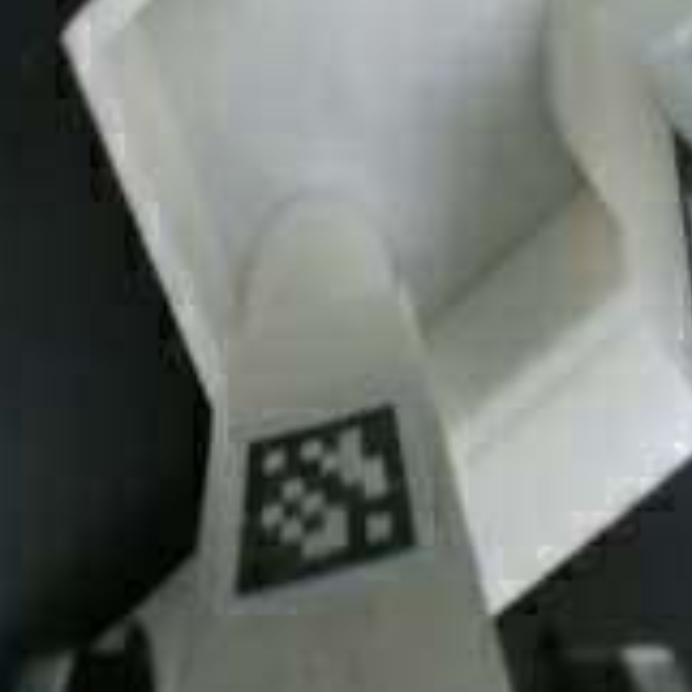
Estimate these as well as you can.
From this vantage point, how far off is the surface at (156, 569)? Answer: about 160mm
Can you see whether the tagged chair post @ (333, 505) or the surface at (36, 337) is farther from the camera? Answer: the surface at (36, 337)
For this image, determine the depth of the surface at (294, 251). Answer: about 130mm
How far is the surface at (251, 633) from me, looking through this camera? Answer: about 72mm
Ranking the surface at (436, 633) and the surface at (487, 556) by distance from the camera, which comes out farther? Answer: the surface at (487, 556)
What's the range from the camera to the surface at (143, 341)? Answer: about 145mm
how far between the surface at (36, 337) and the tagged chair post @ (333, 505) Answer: about 89mm
